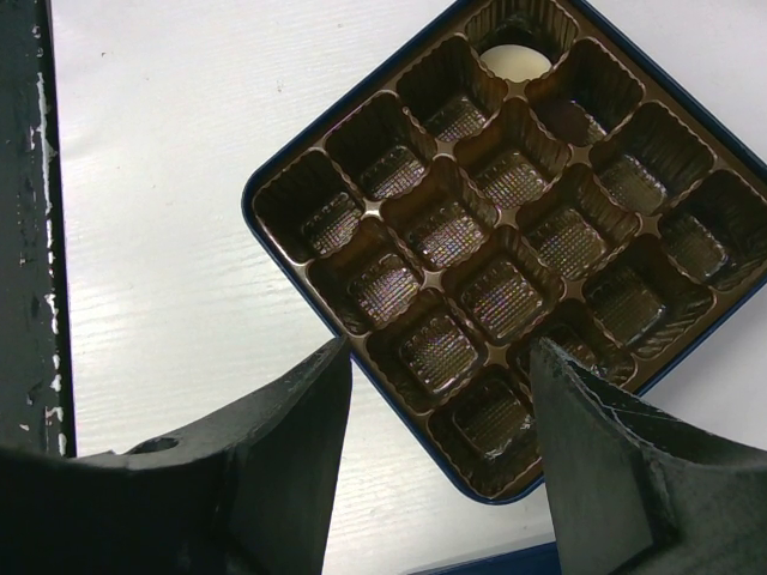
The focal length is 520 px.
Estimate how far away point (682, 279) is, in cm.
22.7
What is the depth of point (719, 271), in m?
0.256
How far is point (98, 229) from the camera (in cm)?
30.5
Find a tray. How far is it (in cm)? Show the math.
Position in the image: (490, 212)
Opposite edges: (385, 64), (658, 377)
Span in pixels = sqrt((658 - 385)^2 + (377 - 64)^2) = 415 px
Physical span: about 18.3 cm
Depth = focal length * physical span / span in pixels = 520 * 18.3 / 415 = 22.9 cm
